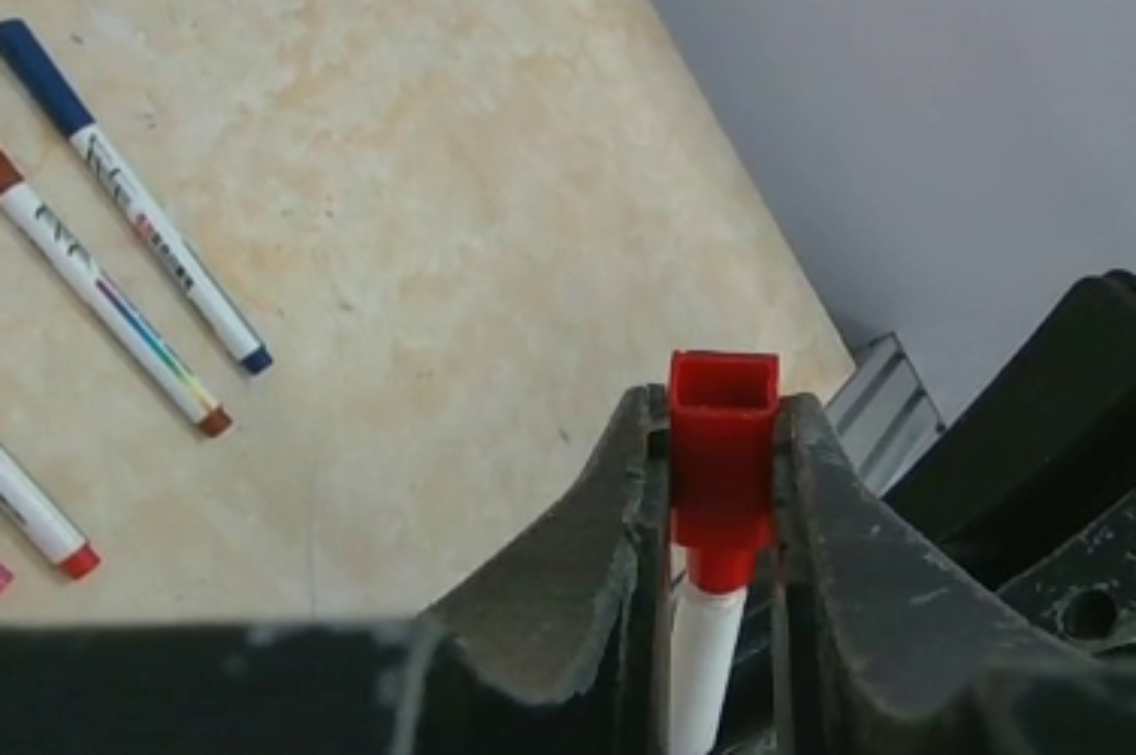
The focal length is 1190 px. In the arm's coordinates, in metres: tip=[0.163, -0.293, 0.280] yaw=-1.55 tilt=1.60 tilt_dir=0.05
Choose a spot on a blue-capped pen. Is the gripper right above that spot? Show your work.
Blue-capped pen: at (13, 40)
Where the gripper would land: (730, 423)
Offset right in the picture ≈ -0.073 m
Offset up in the picture ≈ 0.225 m
Picture right, in the arm's axes = (cos(yaw), sin(yaw)) = (cos(-1.55), sin(-1.55)) = (0.021, -1.000)
Picture up, in the arm's axes = (-sin(yaw), cos(yaw)) = (1.000, 0.021)
Move = offset right × picture right + offset up × picture up = -0.073 × (0.021, -1.000) + 0.225 × (1.000, 0.021) = (0.223, 0.078) m
New position = tip + move = (0.163, -0.293) + (0.223, 0.078) = (0.386, -0.215) m
Distance to move = √(0.223² + 0.078²) = 0.236 m
Lined up (within 0.02 m)? 0.236 ≥ 0.02, so no
